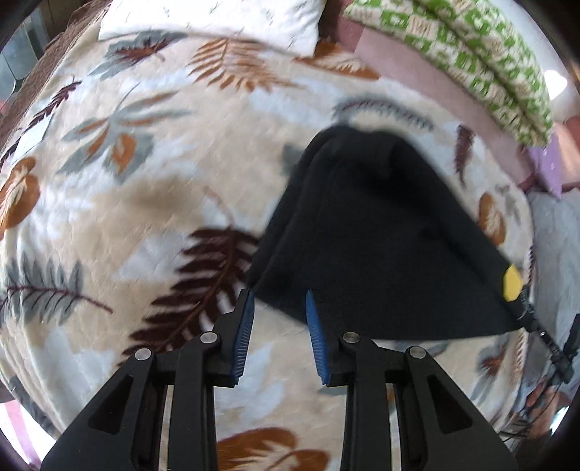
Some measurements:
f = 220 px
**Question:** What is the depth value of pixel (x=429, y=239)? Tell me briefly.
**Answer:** Around 20.0 cm.

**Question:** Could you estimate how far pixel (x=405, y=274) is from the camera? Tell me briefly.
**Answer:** That's 18.1 cm.

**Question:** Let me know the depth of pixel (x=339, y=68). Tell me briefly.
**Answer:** Estimated at 27.7 cm.

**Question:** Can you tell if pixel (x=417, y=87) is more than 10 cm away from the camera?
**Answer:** yes

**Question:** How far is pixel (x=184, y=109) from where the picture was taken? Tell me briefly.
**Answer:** The depth is 19.4 cm.

